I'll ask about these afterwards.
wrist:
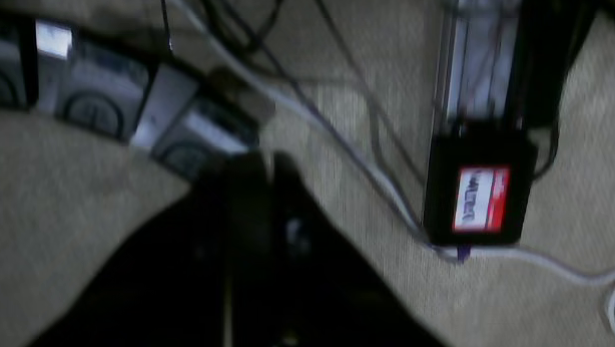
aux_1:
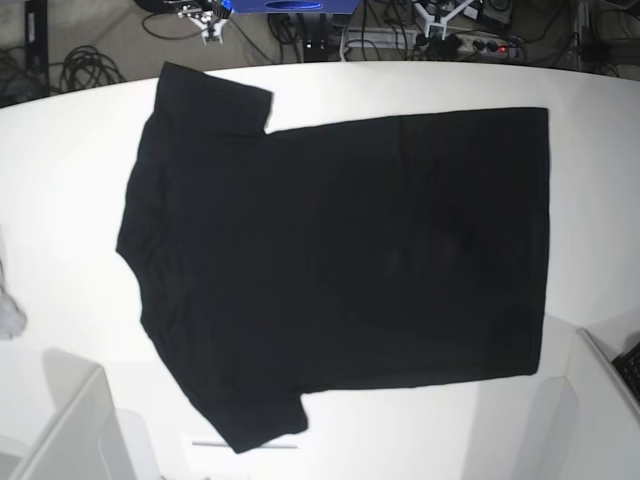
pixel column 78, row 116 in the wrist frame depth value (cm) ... 57.6
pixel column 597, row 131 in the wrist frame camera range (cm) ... 69.1
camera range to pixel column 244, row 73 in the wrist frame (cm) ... 60.8
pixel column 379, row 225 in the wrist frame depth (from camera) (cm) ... 72.0
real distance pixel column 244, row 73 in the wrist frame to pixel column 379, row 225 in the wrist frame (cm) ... 26.5
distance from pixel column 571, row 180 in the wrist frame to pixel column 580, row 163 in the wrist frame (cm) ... 2.3
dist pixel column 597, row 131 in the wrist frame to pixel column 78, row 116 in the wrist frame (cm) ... 60.3
